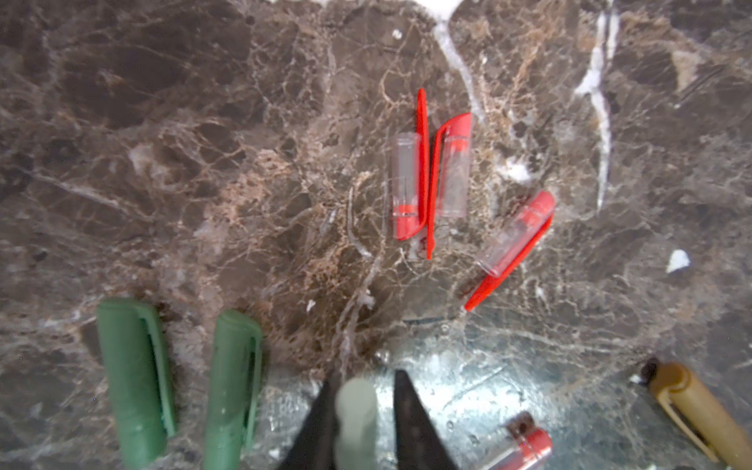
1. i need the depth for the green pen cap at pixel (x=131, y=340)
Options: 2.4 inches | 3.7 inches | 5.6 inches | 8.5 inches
3.7 inches
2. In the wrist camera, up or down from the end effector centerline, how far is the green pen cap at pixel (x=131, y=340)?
up 0.5 inches
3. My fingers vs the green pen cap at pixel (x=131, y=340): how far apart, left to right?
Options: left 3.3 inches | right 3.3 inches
left 3.3 inches
